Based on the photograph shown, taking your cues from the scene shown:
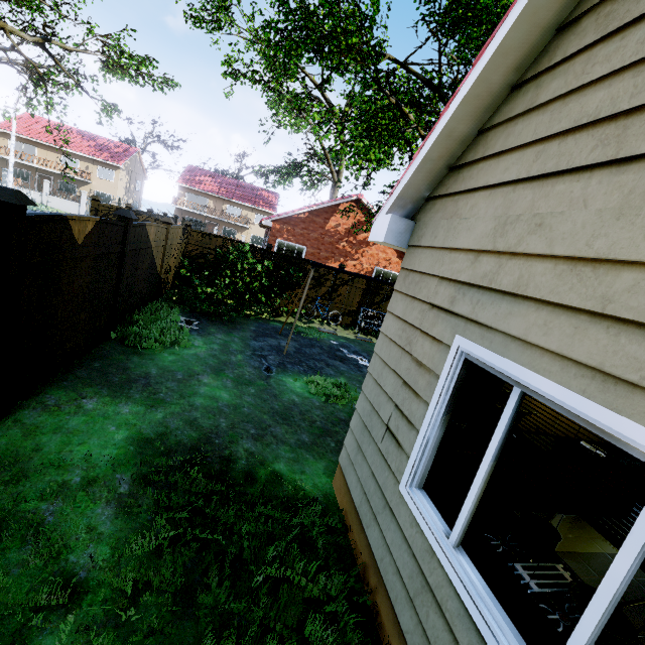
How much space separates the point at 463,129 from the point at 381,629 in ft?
13.8

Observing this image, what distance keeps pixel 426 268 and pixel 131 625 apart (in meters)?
3.58

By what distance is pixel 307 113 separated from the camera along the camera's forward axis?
3800cm

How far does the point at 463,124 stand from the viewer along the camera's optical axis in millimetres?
2742

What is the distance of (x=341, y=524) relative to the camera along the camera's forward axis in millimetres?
3484

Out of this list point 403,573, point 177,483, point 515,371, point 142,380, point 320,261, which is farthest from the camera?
point 320,261

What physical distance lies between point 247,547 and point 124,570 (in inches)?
39.4

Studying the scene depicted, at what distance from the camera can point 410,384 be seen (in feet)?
9.52

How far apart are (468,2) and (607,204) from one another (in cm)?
1166

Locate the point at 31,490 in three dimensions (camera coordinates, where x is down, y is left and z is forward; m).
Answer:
(1.50, 2.59, 2.88)

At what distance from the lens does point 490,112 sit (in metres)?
2.65

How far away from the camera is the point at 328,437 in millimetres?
5207

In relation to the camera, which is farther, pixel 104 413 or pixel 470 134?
pixel 104 413

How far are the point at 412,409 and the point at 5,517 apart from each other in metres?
3.46

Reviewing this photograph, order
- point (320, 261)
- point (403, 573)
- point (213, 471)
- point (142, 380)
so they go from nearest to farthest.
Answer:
1. point (403, 573)
2. point (213, 471)
3. point (142, 380)
4. point (320, 261)

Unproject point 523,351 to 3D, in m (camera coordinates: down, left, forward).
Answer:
(0.17, -1.17, 1.88)

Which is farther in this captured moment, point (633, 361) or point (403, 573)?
point (403, 573)

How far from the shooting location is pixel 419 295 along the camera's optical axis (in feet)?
10.1

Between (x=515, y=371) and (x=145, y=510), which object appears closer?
(x=515, y=371)

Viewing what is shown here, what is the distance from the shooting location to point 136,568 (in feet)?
8.32

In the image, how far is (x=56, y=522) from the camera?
2.69 m

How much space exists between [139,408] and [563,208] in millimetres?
5008

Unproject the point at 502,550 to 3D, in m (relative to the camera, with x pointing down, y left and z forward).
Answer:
(1.51, -1.19, 2.14)
